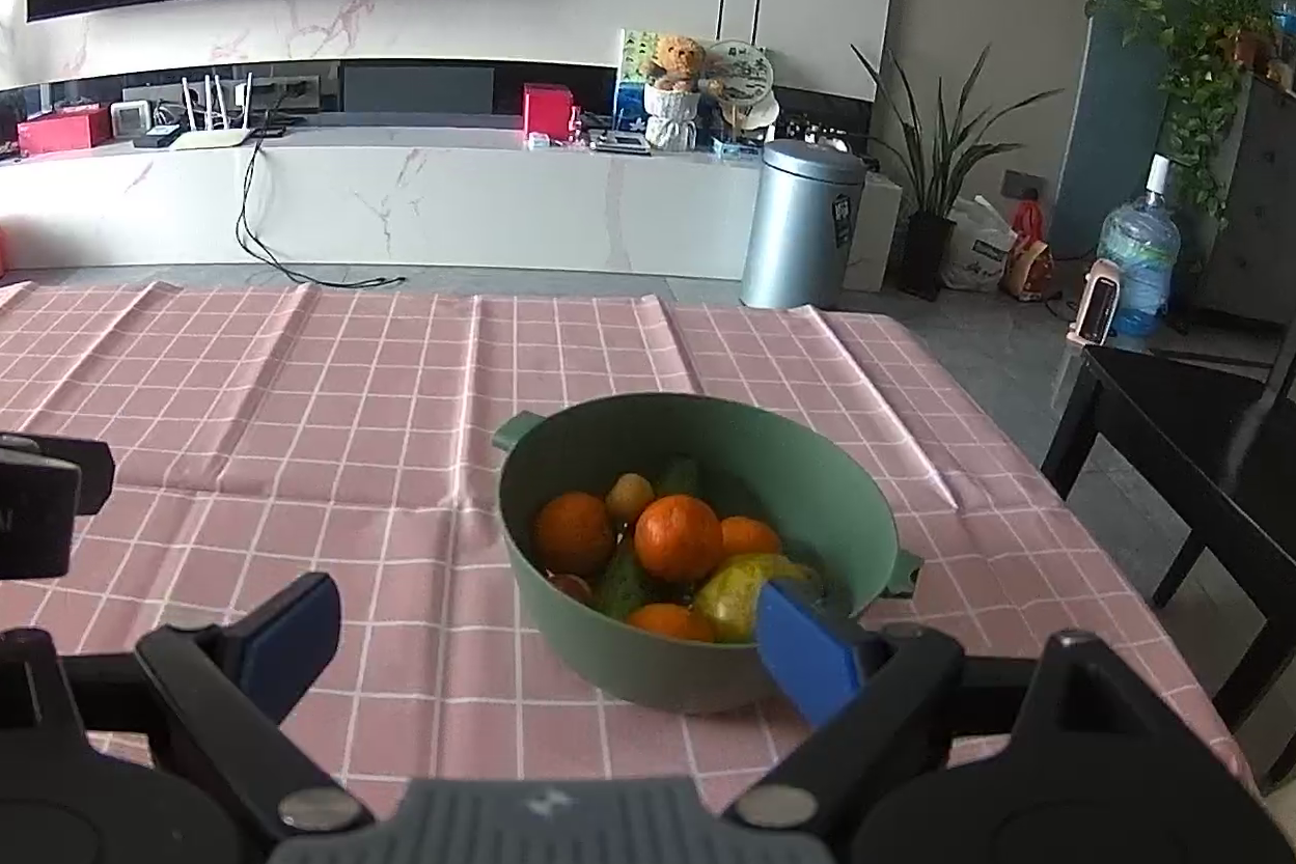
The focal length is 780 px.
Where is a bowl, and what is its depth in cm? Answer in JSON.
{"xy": [767, 467], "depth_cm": 43.9}
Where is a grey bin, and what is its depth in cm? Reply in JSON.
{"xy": [807, 208], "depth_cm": 162.0}
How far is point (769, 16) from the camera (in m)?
1.850
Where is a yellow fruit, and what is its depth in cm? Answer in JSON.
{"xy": [732, 588], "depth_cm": 34.2}
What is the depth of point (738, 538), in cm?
39.5
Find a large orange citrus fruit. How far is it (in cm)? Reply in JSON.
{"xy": [680, 536], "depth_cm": 35.3}
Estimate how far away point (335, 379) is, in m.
0.595
